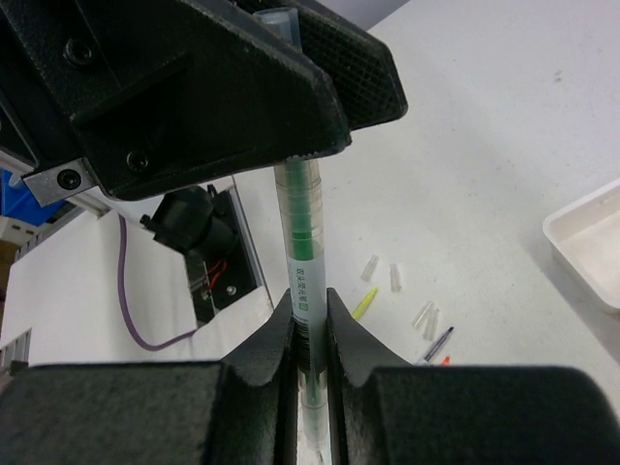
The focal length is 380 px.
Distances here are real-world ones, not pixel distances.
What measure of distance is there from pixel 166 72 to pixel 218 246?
1.576 feet

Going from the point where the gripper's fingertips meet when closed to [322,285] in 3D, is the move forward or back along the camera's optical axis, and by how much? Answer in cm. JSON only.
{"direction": "back", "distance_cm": 4.5}

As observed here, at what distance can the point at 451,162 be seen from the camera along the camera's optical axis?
1.584 ft

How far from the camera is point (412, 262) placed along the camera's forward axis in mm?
453

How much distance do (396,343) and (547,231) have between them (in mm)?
190

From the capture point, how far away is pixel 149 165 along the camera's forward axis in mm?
105

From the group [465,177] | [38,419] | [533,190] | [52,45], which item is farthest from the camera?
[465,177]

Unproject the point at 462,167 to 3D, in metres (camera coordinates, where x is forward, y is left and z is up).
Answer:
(0.474, -0.181, 0.089)

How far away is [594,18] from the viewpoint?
47.5cm

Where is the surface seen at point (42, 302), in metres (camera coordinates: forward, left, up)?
(0.754, 0.552, -0.129)

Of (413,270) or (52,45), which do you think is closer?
(52,45)

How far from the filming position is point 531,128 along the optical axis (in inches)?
17.84

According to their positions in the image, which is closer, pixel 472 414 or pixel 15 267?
pixel 472 414

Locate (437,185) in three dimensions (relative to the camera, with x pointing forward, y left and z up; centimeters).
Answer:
(47.9, -15.1, 6.7)

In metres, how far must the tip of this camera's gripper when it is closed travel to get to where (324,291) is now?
0.043

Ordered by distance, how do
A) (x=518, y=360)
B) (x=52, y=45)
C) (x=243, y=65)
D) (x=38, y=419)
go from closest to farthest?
(x=38, y=419)
(x=243, y=65)
(x=52, y=45)
(x=518, y=360)

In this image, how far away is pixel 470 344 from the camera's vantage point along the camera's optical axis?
0.389 metres

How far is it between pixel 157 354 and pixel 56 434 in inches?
23.76

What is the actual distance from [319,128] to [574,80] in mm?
523

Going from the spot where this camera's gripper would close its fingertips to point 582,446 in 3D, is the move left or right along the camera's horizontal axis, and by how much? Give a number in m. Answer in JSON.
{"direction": "right", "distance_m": 0.023}

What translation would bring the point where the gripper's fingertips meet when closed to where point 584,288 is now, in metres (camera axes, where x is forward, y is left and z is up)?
(0.194, -0.245, -0.027)

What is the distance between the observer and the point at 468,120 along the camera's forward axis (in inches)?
19.55

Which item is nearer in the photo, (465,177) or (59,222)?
(465,177)

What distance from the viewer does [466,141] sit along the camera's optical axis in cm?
48.5

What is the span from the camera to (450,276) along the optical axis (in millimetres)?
426

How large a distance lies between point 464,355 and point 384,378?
0.393 metres

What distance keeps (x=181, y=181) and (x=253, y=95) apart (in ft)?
0.113
